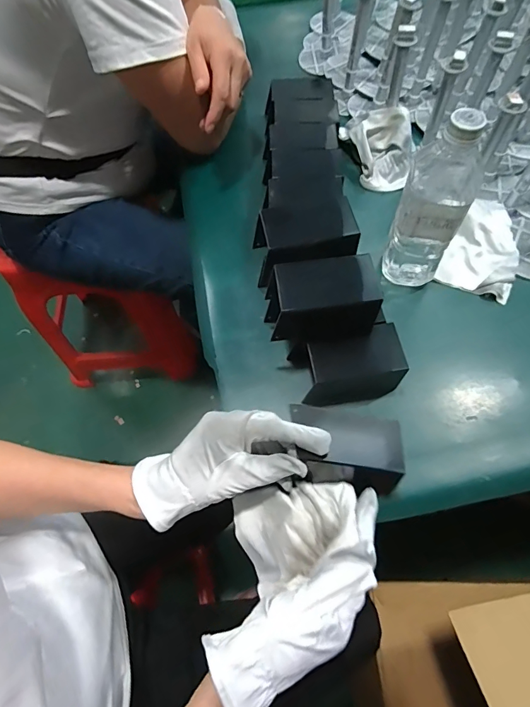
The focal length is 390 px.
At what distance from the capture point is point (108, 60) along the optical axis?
0.454 metres

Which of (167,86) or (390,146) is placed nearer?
(167,86)

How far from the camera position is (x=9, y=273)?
0.839 meters

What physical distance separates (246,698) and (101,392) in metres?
1.085

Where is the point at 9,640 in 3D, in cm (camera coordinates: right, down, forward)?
(-17.9, 20.1, 27.6)

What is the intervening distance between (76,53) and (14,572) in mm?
591

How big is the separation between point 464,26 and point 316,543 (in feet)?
2.412

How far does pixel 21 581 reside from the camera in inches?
14.16

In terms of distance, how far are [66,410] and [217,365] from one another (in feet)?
2.997

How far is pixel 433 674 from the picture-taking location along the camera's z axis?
2.041ft

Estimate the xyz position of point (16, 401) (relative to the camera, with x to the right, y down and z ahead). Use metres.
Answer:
(-0.726, 0.139, 1.151)

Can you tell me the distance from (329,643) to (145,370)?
1071mm

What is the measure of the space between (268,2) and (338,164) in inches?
25.12

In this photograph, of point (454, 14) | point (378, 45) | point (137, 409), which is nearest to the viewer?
point (454, 14)

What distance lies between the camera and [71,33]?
468 mm

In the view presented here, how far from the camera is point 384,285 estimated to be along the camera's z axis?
1.627ft

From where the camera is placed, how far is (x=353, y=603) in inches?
11.29

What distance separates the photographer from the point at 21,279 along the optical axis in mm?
854

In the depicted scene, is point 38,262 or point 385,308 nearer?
point 385,308

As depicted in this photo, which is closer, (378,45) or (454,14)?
(454,14)

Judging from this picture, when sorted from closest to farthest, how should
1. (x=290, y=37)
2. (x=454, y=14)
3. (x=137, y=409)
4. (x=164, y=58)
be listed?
(x=164, y=58)
(x=454, y=14)
(x=290, y=37)
(x=137, y=409)

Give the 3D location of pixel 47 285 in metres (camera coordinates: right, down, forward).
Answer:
(-0.487, -0.152, 0.886)

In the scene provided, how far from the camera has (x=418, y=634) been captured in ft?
2.142
